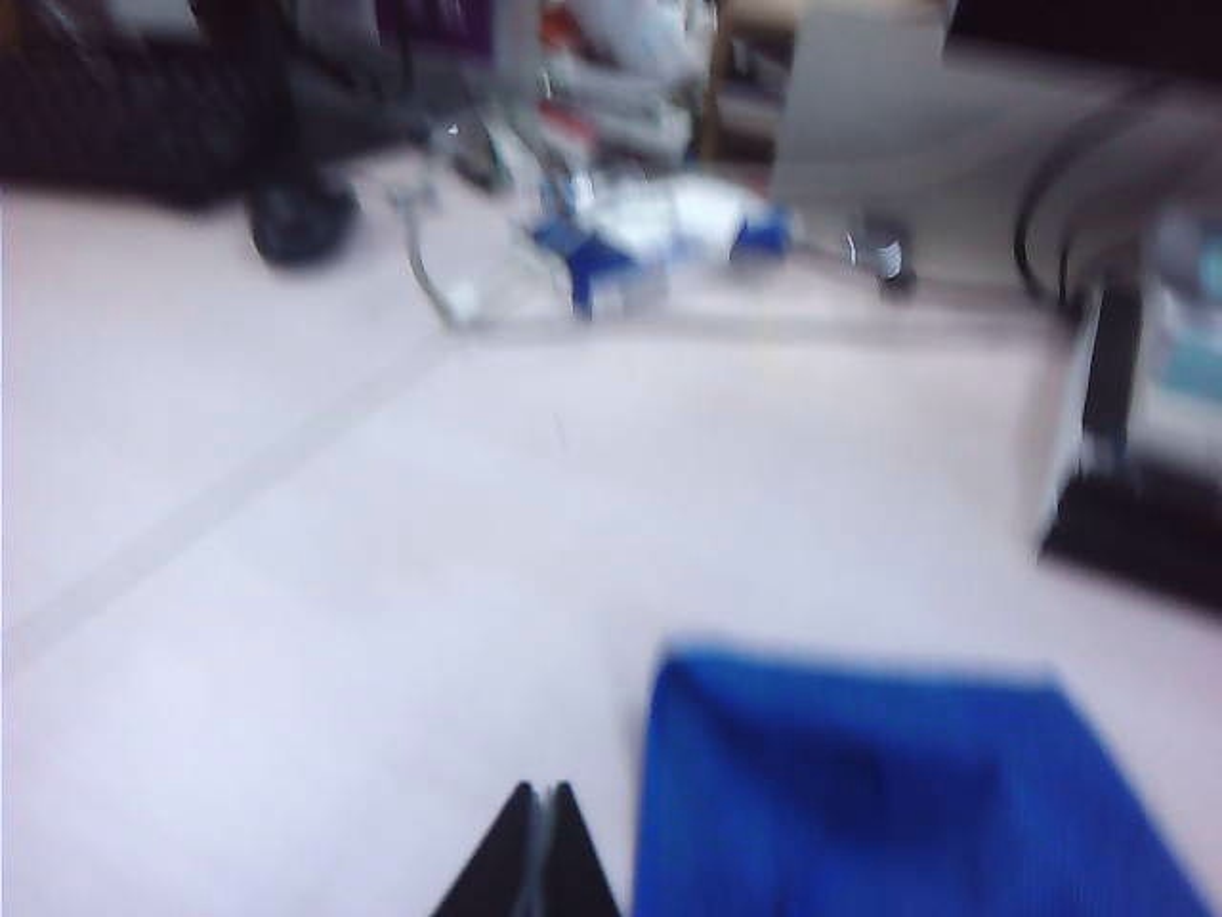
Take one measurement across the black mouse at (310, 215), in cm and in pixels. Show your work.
Physical span ≈ 6.7 cm
Edge pixels: (251, 226), (356, 208)
Apparent span = √((356 − 251)² + (226 − 208)²) = 107 px
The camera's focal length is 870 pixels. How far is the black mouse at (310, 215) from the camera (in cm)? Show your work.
Depth = focal length × physical span ÷ apparent span = 870 × 6.7 ÷ 107 = 54.5 cm
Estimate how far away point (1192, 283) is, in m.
0.395
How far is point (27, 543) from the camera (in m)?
0.351
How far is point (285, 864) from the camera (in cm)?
25.6
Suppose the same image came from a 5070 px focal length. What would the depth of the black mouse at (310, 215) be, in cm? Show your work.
Depth = focal length × physical span ÷ apparent span = 5070 × 6.7 ÷ 107 = 317.5 cm
